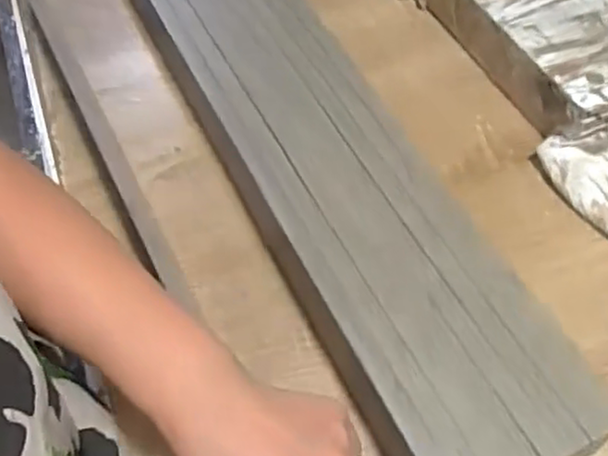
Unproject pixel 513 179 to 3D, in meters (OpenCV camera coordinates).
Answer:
(0.185, -0.044, 0.585)

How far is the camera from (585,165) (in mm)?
557

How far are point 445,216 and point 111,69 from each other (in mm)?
379

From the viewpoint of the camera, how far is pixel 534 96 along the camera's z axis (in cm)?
59.5

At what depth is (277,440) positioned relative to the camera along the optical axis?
1.083ft

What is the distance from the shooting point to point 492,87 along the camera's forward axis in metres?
0.63

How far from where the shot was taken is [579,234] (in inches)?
21.37

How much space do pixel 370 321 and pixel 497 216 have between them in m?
0.20

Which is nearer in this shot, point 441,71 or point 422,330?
point 422,330

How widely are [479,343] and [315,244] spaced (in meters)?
0.13

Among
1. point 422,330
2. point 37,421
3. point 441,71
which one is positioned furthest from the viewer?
point 441,71

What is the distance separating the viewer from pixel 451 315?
1.426 ft

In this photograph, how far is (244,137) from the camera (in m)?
0.53

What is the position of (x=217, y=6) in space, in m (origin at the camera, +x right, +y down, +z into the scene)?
(-0.080, -0.212, 0.641)

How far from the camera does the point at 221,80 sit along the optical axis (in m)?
0.56

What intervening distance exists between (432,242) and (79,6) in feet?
1.61

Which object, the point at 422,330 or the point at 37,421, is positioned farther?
the point at 422,330

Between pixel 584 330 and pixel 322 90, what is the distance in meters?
0.28

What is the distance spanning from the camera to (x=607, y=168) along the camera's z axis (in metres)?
0.56

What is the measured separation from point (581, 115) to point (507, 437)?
289mm

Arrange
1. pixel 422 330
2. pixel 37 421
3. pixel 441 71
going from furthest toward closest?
pixel 441 71 > pixel 422 330 > pixel 37 421

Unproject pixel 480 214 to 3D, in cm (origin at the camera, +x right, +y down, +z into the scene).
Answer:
(15.1, -1.2, 56.6)

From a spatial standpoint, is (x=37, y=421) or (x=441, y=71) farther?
(x=441, y=71)
